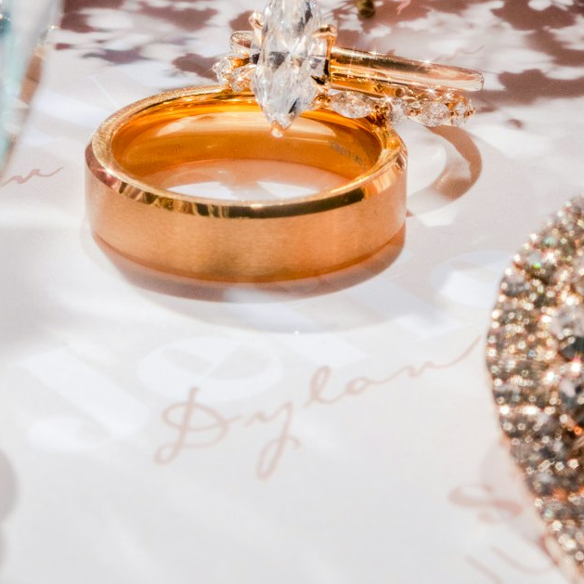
- Please report the distance between the lens and the diamond accent stone seen at (288, 53).
- 15.8 centimetres
- How long does the men's gold ring seen at (242, 224) measure from end to end?
- 2.3 centimetres
